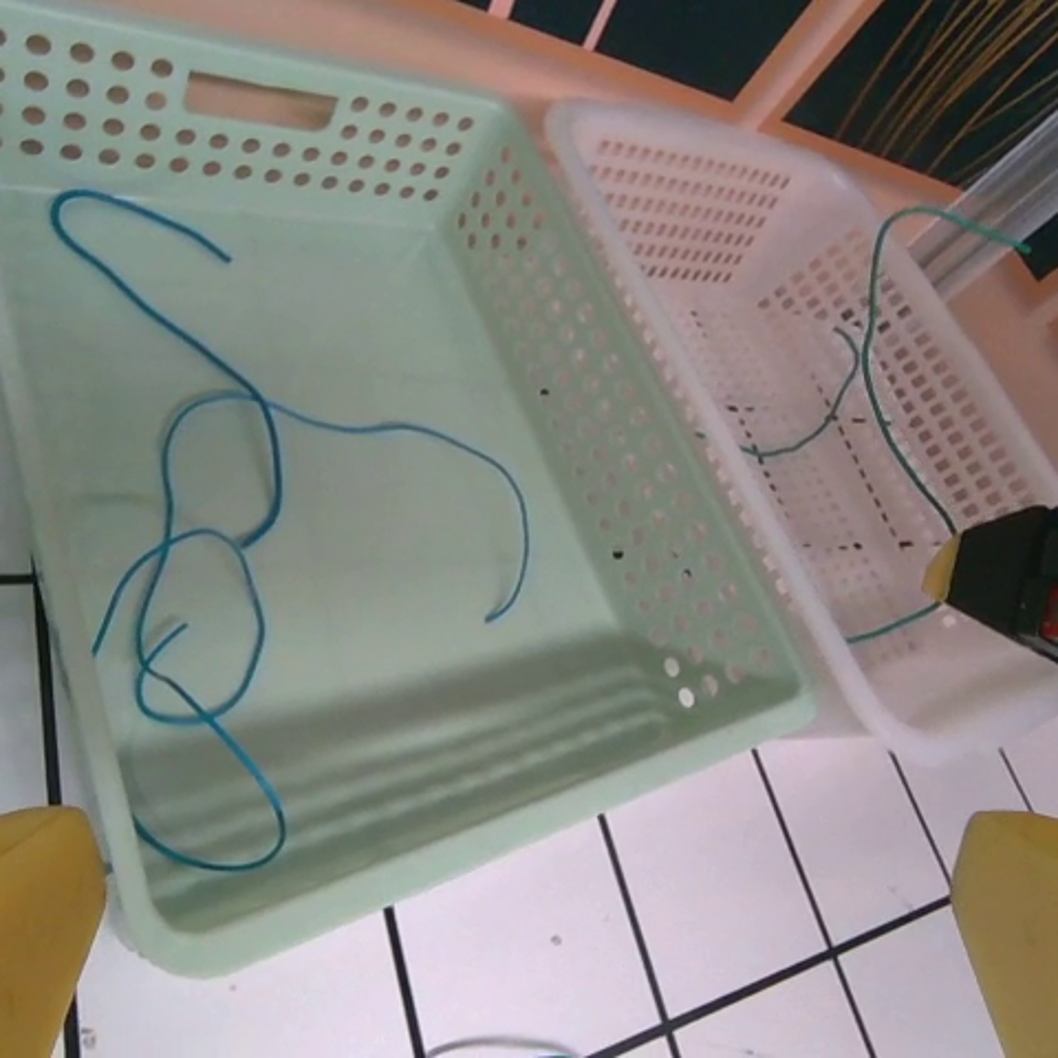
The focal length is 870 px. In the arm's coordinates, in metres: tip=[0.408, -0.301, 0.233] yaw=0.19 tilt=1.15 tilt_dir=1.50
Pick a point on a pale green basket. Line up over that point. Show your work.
Pale green basket: at (415, 276)
Going straight down, the gripper lands at: (142, 1036)
Error right in the image ≈ 0.049 m
Error up in the image ≈ 0.351 m
Image right, in the arm's axes = (cos(yaw), sin(yaw)) = (cos(0.19), sin(0.19)) = (0.982, 0.189)
Image up, in the arm's axes = (-sin(yaw), cos(yaw)) = (-0.189, 0.982)
Move = error right × image right + error up × image up = 0.049 × (0.982, 0.189) + 0.351 × (-0.189, 0.982) = (-0.018, 0.354) m
Target = tip + move = (0.408, -0.301) + (-0.018, 0.354) = (0.390, 0.053) m
Length of the move = √((-0.018)² + 0.354²) = 0.354 m
Lined up before moving (within 0.02 m)? 0.354 ≥ 0.02, so no
